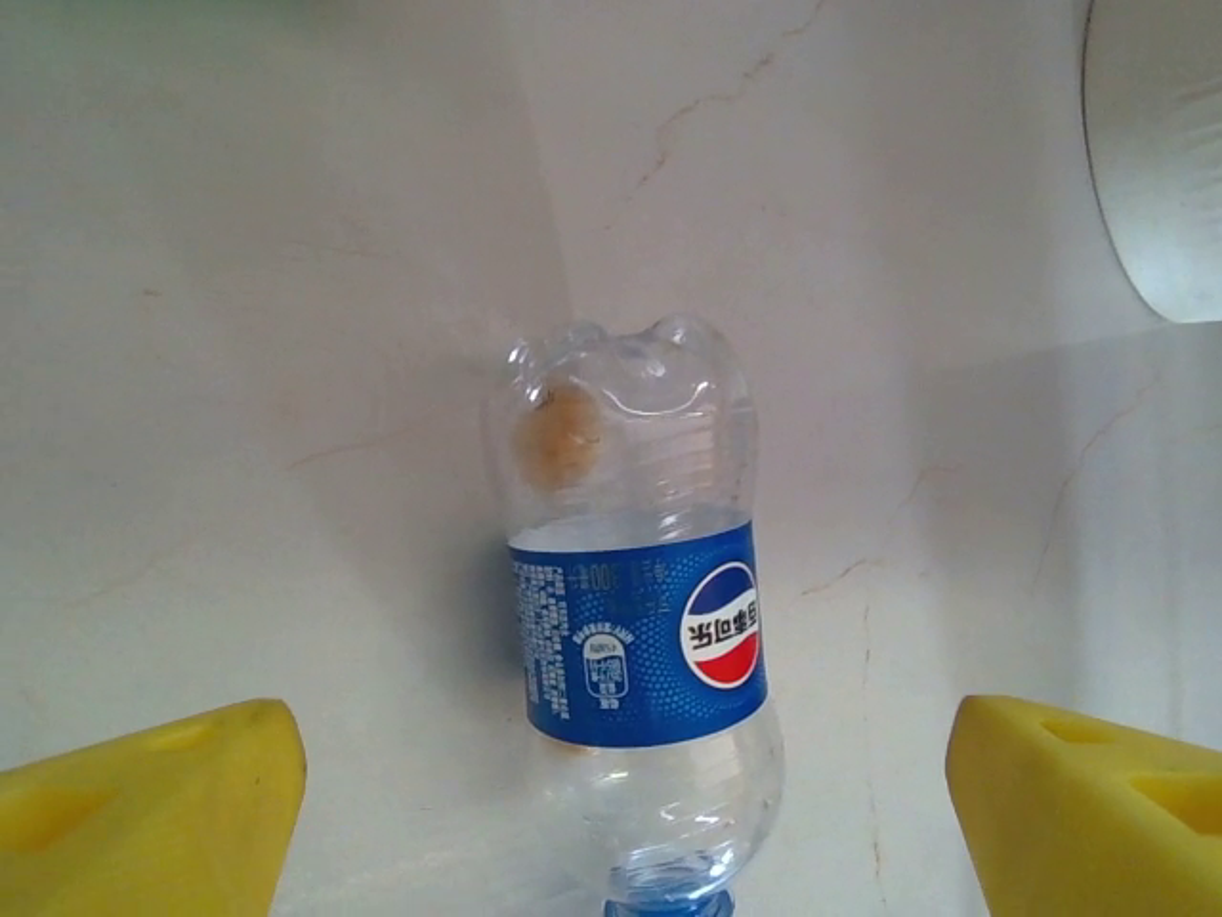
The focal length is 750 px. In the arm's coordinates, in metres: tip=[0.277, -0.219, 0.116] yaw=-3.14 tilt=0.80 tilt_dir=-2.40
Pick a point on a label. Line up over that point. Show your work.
Label: at (642, 650)
Spot straight below the gripper: (366, 630)
Gap right in the image ≈ 0.038 m
Gap up in the image ≈ -0.001 m
Image right, in the arm's axes = (cos(yaw), sin(yaw)) = (cos(-3.14), sin(-3.14)) = (-1.000, -0.002)
Image up, in the arm's axes = (-sin(yaw), cos(yaw)) = (0.002, -1.000)
Move = gap right × image right + gap up × image up = 0.038 × (-1.000, -0.002) + (-0.001) × (0.002, -1.000) = (-0.038, 0.001) m
Target = tip + move = (0.277, -0.219) + (-0.038, 0.001) = (0.239, -0.218) m
Distance to move = √((-0.038)² + 0.001²) = 0.038 m
Lined up to begin with (within 0.02 m)? 0.038 ≥ 0.02, so no
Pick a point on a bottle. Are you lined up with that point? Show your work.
Bottle: at (621, 438)
Spot straight below the gripper: (366, 630)
Gap right in the image ≈ 0.036 m
Gap up in the image ≈ 0.042 m
Image right, in the arm's axes = (cos(yaw), sin(yaw)) = (cos(-3.14), sin(-3.14)) = (-1.000, -0.002)
Image up, in the arm's axes = (-sin(yaw), cos(yaw)) = (0.002, -1.000)
Move = gap right × image right + gap up × image up = 0.036 × (-1.000, -0.002) + 0.042 × (0.002, -1.000) = (-0.036, -0.042) m
Target = tip + move = (0.277, -0.219) + (-0.036, -0.042) = (0.241, -0.261) m
Distance to move = √((-0.036)² + (-0.042)²) = 0.055 m
Lined up (within 0.02 m)? 0.055 ≥ 0.02, so no
